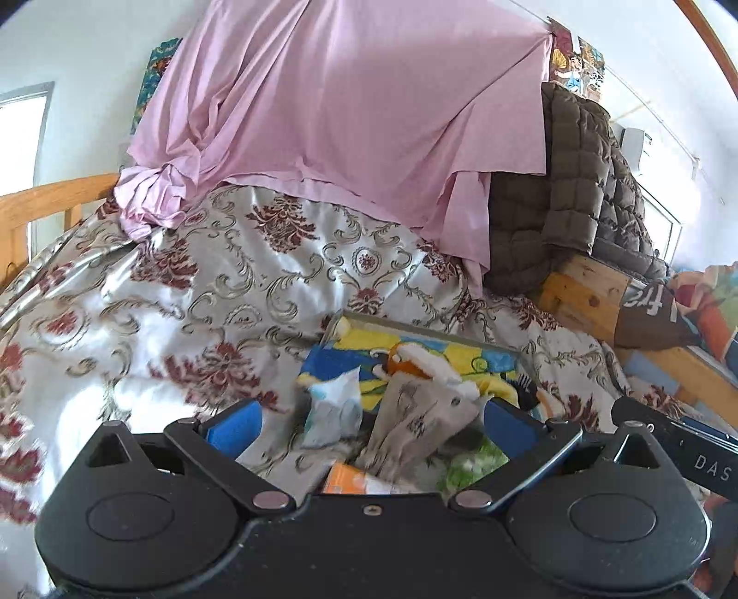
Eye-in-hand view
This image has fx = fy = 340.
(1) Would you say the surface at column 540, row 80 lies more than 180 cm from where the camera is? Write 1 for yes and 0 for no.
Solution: 0
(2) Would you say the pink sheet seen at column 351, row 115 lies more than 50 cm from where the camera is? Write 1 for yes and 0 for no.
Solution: 1
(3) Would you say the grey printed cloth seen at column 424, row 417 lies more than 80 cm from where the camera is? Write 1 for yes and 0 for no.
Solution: 0
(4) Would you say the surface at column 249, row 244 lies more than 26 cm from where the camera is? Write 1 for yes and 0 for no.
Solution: 1
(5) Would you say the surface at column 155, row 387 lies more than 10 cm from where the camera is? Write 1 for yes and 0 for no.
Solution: 1
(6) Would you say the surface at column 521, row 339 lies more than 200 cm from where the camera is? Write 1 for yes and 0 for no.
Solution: 0
